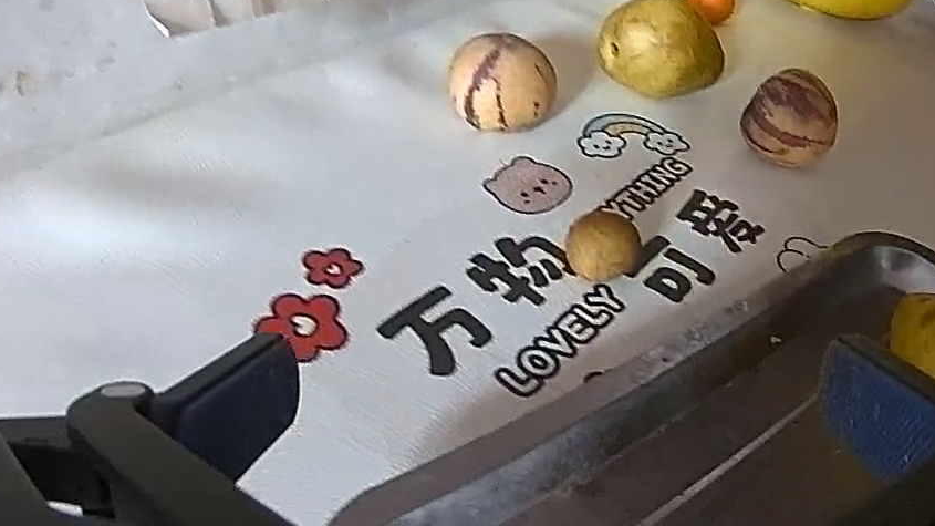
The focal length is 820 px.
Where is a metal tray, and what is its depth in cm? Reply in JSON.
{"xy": [664, 439], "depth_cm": 25.1}
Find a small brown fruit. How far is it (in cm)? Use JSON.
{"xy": [603, 245], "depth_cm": 30.4}
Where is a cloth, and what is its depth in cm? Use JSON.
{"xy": [111, 239], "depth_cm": 27.0}
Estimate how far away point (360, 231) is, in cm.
30.9
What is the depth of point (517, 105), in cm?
37.0
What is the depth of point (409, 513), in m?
0.194
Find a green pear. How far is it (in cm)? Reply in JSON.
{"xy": [661, 45], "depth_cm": 40.9}
